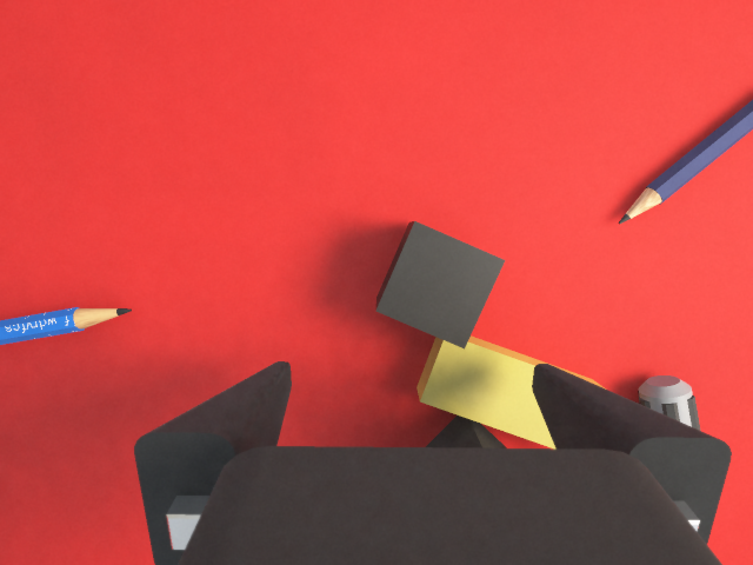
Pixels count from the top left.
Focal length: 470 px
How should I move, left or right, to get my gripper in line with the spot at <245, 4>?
left
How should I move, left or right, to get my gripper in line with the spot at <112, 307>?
left
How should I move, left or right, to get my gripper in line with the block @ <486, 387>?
right
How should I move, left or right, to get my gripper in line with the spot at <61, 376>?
left
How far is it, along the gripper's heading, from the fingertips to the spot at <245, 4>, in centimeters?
5.3
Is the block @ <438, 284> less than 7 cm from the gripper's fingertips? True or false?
true
